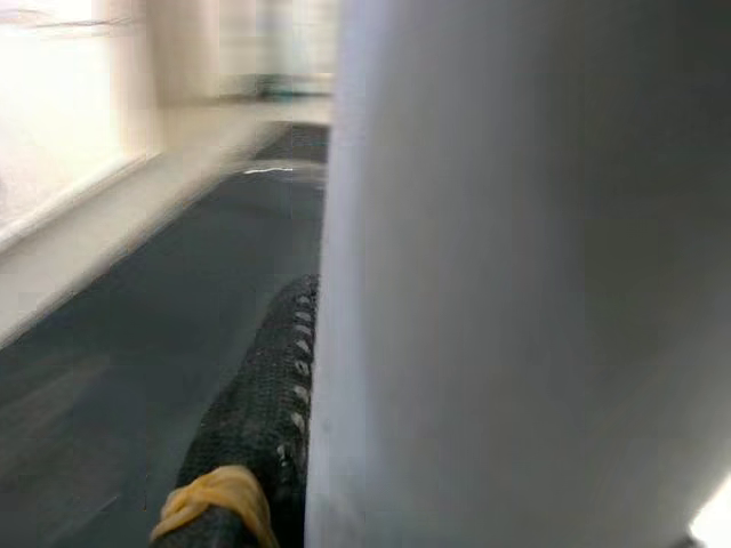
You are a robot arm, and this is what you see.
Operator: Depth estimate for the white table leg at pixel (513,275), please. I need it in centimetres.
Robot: 4.9 centimetres.
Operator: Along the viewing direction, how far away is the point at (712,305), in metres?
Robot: The depth is 0.049 metres.
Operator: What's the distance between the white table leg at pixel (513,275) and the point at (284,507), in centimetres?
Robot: About 4.7 centimetres.
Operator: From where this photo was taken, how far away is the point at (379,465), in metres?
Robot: 0.063 metres.
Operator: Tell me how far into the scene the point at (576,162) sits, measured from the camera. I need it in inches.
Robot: It's roughly 1.7 inches from the lens.
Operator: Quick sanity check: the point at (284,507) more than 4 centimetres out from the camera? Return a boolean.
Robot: true
